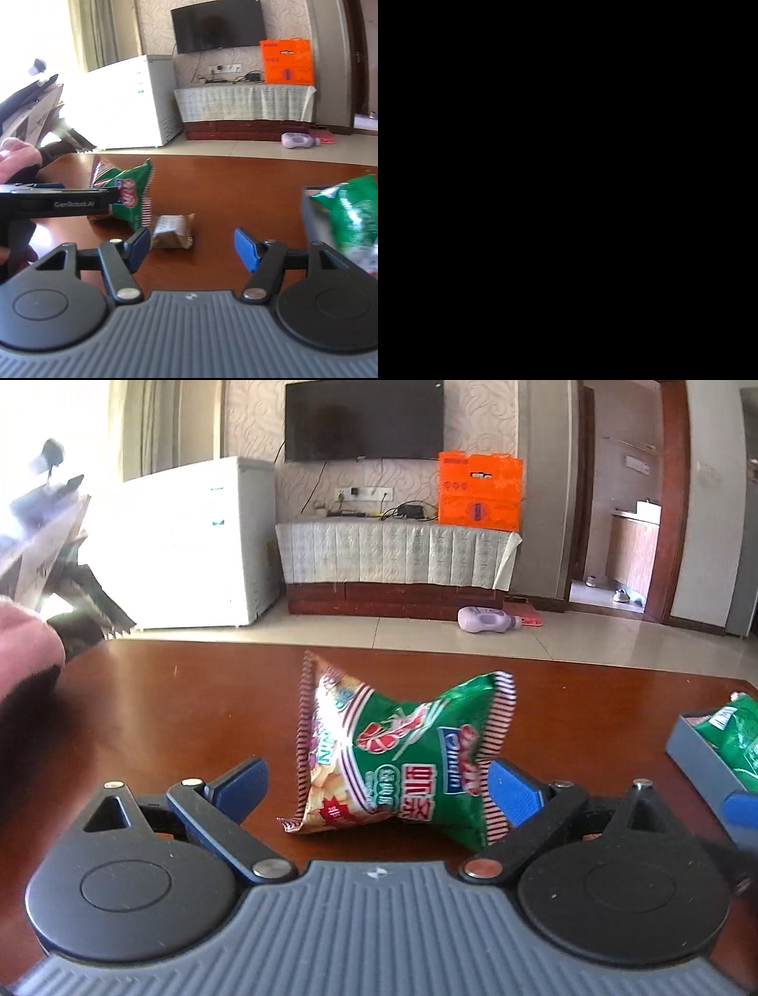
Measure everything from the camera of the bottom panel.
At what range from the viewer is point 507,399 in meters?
1.517

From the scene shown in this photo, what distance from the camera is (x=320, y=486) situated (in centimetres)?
190.9

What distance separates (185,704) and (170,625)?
1756 millimetres

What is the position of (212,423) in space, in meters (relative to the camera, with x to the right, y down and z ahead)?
(-1.102, -1.732, 1.691)

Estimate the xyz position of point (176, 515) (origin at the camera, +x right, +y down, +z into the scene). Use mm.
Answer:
(-1010, -847, 1423)

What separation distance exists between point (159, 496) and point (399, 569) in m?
1.314

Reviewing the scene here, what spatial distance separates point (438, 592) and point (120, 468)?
2.052 m

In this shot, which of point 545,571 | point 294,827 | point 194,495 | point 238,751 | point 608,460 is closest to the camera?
point 294,827

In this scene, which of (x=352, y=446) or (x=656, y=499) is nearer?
(x=352, y=446)

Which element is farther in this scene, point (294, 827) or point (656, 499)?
point (656, 499)

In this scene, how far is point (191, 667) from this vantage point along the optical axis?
411 millimetres

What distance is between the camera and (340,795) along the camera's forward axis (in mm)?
181

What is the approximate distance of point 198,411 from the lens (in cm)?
163.0

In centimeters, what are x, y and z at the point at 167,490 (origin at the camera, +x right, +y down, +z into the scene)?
(-105.3, -97.2, 134.6)

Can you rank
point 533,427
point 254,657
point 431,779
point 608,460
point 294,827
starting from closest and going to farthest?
point 431,779, point 294,827, point 254,657, point 533,427, point 608,460

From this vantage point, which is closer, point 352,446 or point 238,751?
point 238,751

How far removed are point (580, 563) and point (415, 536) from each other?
7.929ft

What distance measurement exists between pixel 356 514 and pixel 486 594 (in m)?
0.913

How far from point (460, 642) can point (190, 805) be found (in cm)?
161.3

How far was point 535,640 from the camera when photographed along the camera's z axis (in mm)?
1670

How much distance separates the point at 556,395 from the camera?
140.8cm

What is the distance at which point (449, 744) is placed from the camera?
0.180 meters

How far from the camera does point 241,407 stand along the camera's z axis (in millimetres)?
1645
